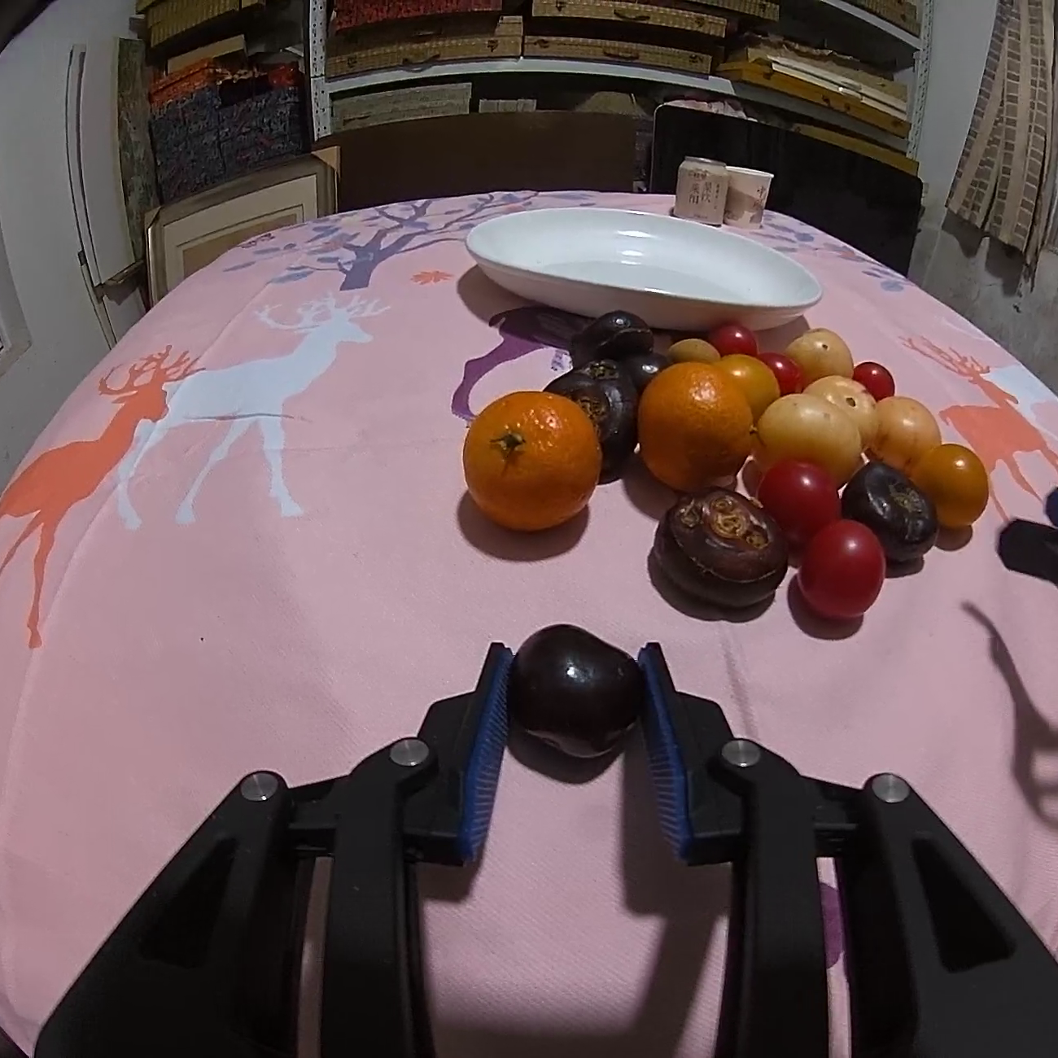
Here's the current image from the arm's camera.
### To crop away whatever lies beyond the paper cup at (749,185), on the side opposite the orange fruit at (532,456), which edge of the image would you trim, right or left?
right

### If you ran a tape measure from the lens to each object, which of the dark purple fruit at (573,688) or the paper cup at (749,185) would give the smaller reading?
the dark purple fruit

### If the orange fruit at (532,456) and the paper cup at (749,185) traded places, would the orange fruit at (532,456) end up to the right or left of the paper cup at (749,185)?
right

### Suppose a laser rangefinder on the camera measures both. Which reflection returns sooner, the orange fruit at (532,456) or the paper cup at (749,185)?
the orange fruit

### Reading the photo as a north-up map, which of the dark purple fruit at (573,688) or the paper cup at (749,185) would you reach first when walking in from its southern edge?
the dark purple fruit

